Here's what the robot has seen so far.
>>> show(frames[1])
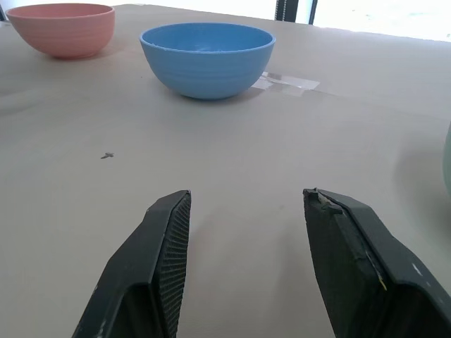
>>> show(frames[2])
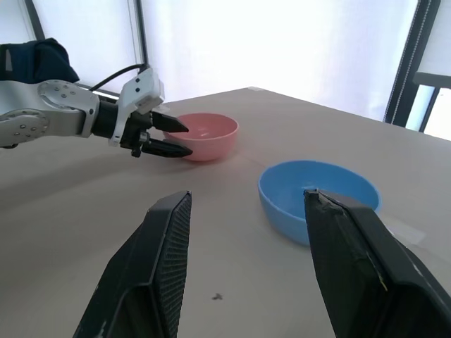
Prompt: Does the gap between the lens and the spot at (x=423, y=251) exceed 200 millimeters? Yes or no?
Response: yes

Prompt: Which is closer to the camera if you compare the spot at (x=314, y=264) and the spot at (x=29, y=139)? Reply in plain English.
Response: I'd say the spot at (x=314, y=264).

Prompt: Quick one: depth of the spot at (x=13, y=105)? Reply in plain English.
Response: It's about 304 millimeters away.

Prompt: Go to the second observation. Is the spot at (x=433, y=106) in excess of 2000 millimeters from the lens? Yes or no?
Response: no

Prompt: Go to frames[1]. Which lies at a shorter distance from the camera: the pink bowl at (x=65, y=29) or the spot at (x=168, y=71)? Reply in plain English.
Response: The spot at (x=168, y=71).

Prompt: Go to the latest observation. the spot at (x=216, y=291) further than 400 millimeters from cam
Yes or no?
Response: no

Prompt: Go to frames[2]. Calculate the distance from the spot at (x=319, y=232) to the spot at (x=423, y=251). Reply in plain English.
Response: Around 285 millimeters.

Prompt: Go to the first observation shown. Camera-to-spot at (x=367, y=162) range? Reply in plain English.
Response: Roughly 202 millimeters from the viewpoint.

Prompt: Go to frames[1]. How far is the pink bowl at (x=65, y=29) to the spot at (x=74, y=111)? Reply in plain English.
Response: It's about 151 millimeters.

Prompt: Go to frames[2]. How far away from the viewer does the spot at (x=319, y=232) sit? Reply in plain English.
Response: Approximately 85 millimeters.

